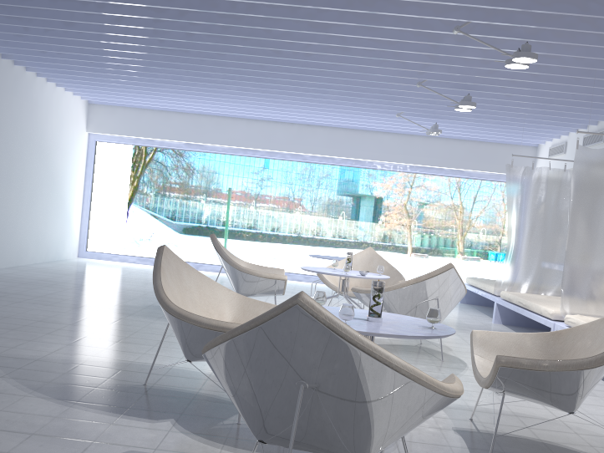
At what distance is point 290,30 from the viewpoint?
598cm

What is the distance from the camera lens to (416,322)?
3546mm

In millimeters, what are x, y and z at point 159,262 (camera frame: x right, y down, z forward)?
(-725, 186, 3758)

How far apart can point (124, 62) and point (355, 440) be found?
665 centimetres

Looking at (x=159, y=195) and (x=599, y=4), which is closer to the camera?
(x=599, y=4)

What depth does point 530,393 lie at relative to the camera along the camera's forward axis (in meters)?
3.31

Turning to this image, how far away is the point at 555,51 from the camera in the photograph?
5906mm

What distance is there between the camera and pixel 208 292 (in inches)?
159

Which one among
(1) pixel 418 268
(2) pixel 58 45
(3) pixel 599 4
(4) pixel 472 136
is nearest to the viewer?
(3) pixel 599 4

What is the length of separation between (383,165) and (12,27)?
620 cm

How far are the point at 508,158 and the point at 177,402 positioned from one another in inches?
352

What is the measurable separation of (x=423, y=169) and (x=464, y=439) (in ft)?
27.7

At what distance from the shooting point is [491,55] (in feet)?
20.6

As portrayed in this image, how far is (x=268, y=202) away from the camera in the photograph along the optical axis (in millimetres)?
13394

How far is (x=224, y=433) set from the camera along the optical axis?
320 cm

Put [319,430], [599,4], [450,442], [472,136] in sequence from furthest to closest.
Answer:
[472,136] > [599,4] > [450,442] > [319,430]

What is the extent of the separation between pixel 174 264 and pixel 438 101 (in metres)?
5.57

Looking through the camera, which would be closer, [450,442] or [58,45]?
[450,442]

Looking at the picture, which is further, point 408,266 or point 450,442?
point 408,266

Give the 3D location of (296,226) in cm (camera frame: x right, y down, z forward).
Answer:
(-9, 1, 1338)

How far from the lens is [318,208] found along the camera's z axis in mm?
13368

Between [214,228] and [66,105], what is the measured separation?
3714 millimetres

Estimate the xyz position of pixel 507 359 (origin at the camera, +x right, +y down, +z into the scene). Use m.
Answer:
(0.88, 0.57, 3.19)
